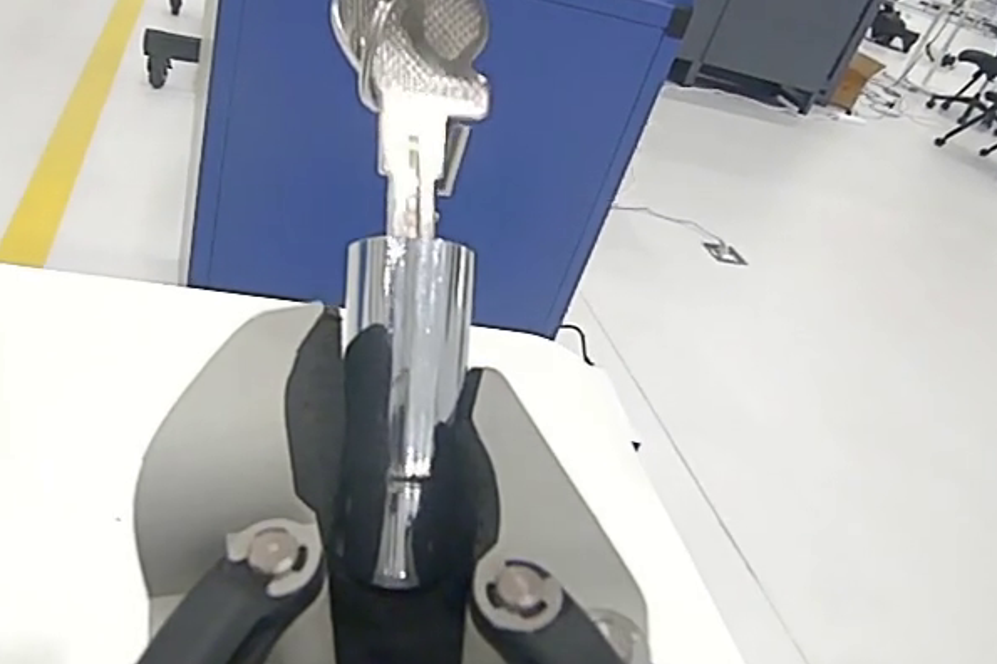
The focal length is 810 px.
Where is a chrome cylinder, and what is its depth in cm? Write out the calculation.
Location: (413, 289)
Endpoints: (391, 586), (412, 238)
Apparent size = √((412 − 391)² + (586 − 238)²) = 349 px
True size ≈ 4.9 cm
Distance = focal length × true size ÷ apparent size = 810 × 4.9 ÷ 349 = 11.4 cm
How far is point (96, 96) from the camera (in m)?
2.391
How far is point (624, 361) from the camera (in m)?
2.054
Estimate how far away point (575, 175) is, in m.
1.207
